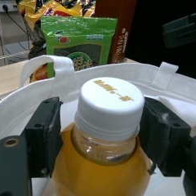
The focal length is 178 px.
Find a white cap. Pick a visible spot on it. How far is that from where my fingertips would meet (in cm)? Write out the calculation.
Where the fingertips would meet: at (100, 110), depth ≈ 11.4 cm
White cap: at (110, 102), depth ≈ 6.7 cm
Ahead = object depth - fingertip depth = 6.7 - 11.4 = -4.7 cm
Right of the fingertips ≈ 0.0 cm
Down from the fingertips ≈ -0.6 cm
Total distance = sqrt(ahead^2 + right^2 + down^2) = sqrt((-4.7)^2 + 0.0^2 + (-0.6)^2) = 4.7 cm
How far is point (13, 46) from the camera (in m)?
2.108
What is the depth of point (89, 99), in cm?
6.8
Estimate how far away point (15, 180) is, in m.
0.050
